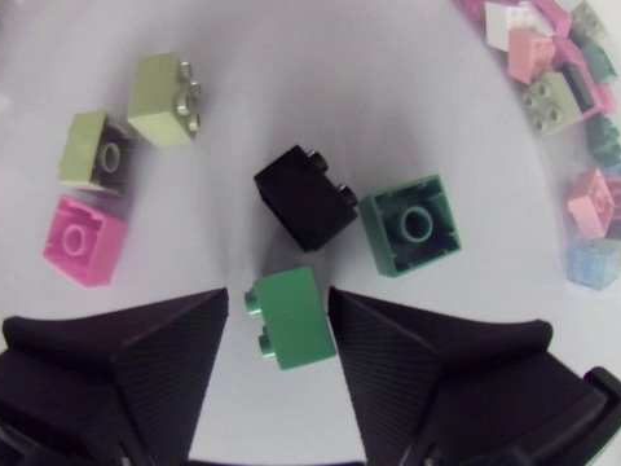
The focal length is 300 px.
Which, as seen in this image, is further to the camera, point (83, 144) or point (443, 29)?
point (443, 29)

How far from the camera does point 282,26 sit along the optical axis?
132 millimetres

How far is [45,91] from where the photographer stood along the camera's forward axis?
117 mm

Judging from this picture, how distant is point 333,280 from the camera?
0.404 feet

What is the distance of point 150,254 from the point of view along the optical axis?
11.7 cm

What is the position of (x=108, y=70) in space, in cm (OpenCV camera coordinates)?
(-11.6, -9.5, 12.2)

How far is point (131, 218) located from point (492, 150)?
0.618ft

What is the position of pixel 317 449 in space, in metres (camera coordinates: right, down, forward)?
(0.006, 0.106, 0.115)

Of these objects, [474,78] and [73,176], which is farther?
[474,78]

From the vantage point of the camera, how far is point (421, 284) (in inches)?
4.96

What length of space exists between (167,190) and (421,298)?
12.4 centimetres

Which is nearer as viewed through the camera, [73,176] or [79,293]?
[73,176]

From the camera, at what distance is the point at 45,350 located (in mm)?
34

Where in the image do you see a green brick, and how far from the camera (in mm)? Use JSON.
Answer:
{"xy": [294, 322], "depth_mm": 90}

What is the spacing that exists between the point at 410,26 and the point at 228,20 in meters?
0.109

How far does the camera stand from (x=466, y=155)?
134 millimetres

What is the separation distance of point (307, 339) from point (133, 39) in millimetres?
186

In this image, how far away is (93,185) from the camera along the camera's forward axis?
9.3 cm
